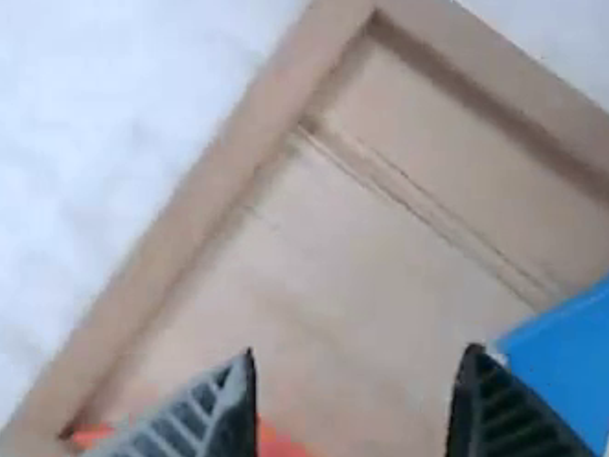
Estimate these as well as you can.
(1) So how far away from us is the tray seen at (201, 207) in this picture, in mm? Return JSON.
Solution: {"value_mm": 160}
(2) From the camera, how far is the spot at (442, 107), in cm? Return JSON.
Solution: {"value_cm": 15.6}
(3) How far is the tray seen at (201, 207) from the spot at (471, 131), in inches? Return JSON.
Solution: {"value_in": 2.1}
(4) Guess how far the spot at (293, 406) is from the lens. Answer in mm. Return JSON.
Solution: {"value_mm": 161}
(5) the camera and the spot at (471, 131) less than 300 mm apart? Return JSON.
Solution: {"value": true}
